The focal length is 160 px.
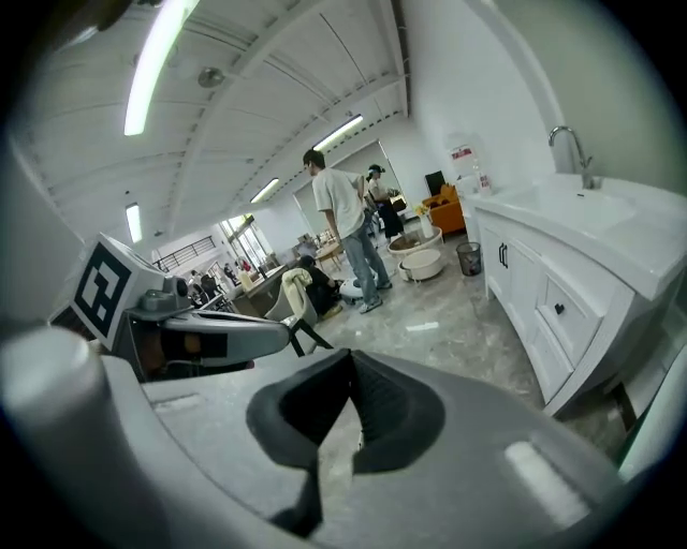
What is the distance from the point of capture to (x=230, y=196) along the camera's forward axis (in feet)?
12.89

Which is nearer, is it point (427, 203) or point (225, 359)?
point (225, 359)

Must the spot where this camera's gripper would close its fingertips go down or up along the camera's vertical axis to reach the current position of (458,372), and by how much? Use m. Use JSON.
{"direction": "down", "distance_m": 0.548}

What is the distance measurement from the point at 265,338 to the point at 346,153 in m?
5.85

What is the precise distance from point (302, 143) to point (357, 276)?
10.861 ft

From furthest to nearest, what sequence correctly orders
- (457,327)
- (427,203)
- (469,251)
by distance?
(427,203)
(469,251)
(457,327)

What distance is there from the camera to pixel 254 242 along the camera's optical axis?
5.51 meters

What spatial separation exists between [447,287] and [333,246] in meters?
2.73

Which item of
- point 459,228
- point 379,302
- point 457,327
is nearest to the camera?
point 457,327

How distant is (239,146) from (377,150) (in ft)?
12.57

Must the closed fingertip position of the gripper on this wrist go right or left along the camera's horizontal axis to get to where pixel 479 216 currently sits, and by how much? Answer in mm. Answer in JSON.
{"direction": "right", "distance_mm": 841}

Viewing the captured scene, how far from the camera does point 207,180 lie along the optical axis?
252.2 centimetres

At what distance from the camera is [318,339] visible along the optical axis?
92.7 centimetres

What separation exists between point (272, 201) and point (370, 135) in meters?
4.00

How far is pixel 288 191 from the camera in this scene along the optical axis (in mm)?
5242

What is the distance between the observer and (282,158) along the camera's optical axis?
326.7 cm

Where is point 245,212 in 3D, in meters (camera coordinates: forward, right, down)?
(4.888, -3.432, -1.967)

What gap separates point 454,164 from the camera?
56.42 inches

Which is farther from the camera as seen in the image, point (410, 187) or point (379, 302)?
point (410, 187)

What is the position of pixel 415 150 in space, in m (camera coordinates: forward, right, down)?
(3.797, 1.993, -3.400)

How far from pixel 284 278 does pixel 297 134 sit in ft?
11.80

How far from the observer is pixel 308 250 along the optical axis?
594.0 centimetres

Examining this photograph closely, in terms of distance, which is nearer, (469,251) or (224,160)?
(469,251)

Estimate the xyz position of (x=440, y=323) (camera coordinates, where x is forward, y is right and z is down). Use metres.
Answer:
(1.144, 0.748, 0.419)

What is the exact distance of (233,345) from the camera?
0.324ft

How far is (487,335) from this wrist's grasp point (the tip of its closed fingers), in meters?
1.25

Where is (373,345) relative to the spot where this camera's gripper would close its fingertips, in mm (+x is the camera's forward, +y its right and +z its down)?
(1177, 237, 583)
